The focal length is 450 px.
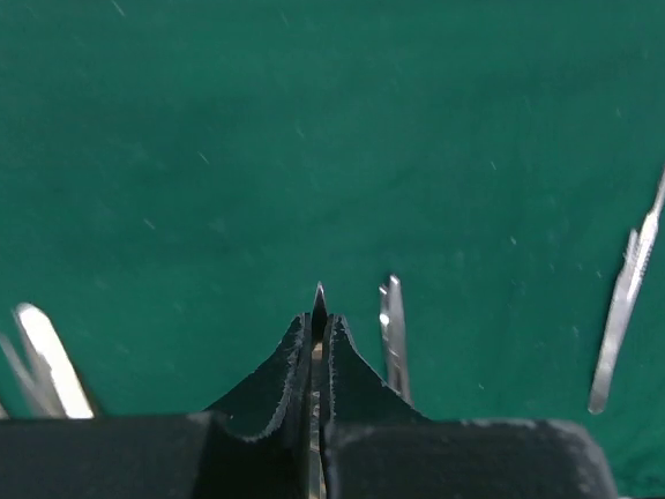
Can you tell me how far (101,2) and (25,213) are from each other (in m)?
0.093

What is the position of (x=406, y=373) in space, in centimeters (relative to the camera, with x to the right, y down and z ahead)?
(4.2, 6.9, 25.1)

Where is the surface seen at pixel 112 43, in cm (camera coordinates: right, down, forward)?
(-8.6, -8.1, 17.8)

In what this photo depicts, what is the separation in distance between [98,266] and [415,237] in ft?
0.492

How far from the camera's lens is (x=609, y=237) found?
23.9cm

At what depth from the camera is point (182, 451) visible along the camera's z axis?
0.032m

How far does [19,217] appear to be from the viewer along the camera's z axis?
0.645 ft

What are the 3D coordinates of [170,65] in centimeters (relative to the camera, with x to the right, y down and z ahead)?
(-6.6, -7.5, 18.3)

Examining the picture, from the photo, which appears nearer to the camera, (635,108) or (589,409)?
(635,108)

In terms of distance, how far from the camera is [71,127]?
187 mm

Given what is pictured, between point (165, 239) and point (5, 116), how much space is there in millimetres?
78

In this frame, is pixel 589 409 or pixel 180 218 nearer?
pixel 180 218

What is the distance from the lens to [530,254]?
237 mm

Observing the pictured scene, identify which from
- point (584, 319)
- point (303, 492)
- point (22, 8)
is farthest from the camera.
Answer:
point (584, 319)

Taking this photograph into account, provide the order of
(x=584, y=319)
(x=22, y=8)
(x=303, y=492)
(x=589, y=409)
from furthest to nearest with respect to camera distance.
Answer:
1. (x=589, y=409)
2. (x=584, y=319)
3. (x=22, y=8)
4. (x=303, y=492)

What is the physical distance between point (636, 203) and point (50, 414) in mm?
327

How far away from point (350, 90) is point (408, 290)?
0.104 meters

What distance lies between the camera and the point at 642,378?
28.0 centimetres

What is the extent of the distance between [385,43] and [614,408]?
26.9cm

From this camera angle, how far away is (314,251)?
22.0cm

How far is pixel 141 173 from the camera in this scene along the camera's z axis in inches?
7.74

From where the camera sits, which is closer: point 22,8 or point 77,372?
point 22,8

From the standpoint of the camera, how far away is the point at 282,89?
19.2 centimetres
